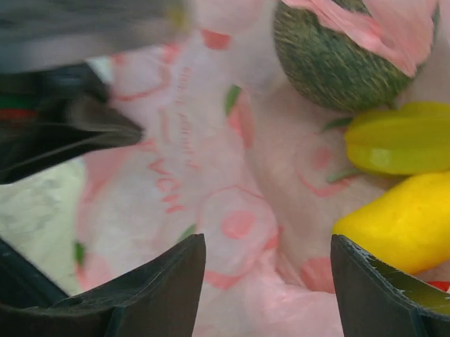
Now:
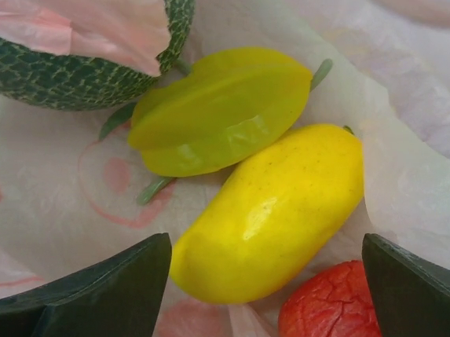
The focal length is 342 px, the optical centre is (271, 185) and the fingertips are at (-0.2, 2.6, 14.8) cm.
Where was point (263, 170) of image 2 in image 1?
[428, 186]
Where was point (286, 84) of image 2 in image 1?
out of view
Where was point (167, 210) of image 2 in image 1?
[341, 193]
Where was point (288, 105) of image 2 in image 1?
out of view
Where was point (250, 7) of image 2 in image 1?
out of view
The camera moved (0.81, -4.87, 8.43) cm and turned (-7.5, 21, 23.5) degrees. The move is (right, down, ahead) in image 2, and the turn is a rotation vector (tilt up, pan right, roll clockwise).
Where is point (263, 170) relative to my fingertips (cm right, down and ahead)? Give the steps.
In image 1: (428, 186)
Lens distortion: small
Corrected for the turn = (428, 186) rotated by (7.5, -21, -23.5) degrees = (277, 109)
Disparity in y = 109 - 170 = -61 px
Pixels from centre = 109 - 185 = -76 px
Depth = (focal length * move down - pixels from centre * move ahead) / disparity = (342 * (-4.87) - (-76) * 8.43) / (-61) = (-1665.54 - (-640.68)) / (-61) = -1024.86 / (-61) = 16.8 cm
Right of the camera = (x - centre x) * depth / focal length = (263 - 271) * 16.8 / 342 = -0.4 cm
Down from the camera = (y - centre y) * depth / focal length = (170 - 185) * 16.8 / 342 = -0.7 cm
Offset = (right, down, depth) - fingertips = (-0.4, -0.7, 16.8) - (-0.2, 2.6, 14.8) = (-0.2, -3.3, 2.0) cm
Between the fingers? no
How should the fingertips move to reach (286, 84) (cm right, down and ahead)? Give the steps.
In image 1: out of view, so can't triangulate
Estimated depth ≈ 17.2 cm
Right of the camera = (x - centre x) * depth / focal length = (286 - 271) * 17.2 / 342 = 0.8 cm
Down from the camera = (y - centre y) * depth / focal length = (84 - 185) * 17.2 / 342 = -5.1 cm
Offset = (right, down, depth) - fingertips = (0.8, -5.1, 17.2) - (-0.2, 2.6, 14.8) = (1.0, -7.7, 2.4) cm
Between the fingers? no
